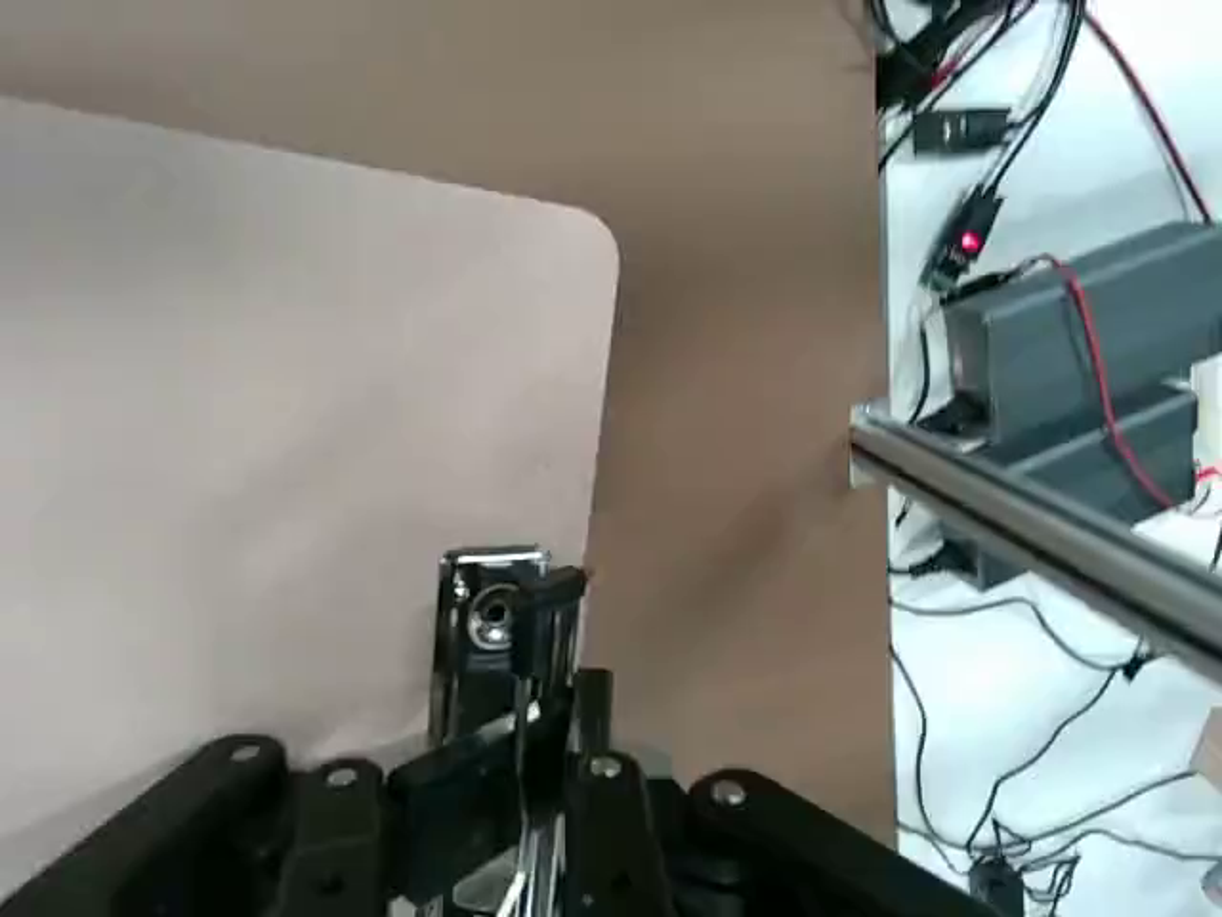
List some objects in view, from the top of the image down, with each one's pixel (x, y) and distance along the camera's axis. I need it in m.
black power adapter: [965, 130]; 0.589 m
black power adapter: [963, 239]; 0.608 m
gray power supply box: [1018, 352]; 0.607 m
white board: [252, 400]; 0.117 m
gray power supply box: [1079, 461]; 0.657 m
metal rod: [1167, 600]; 0.356 m

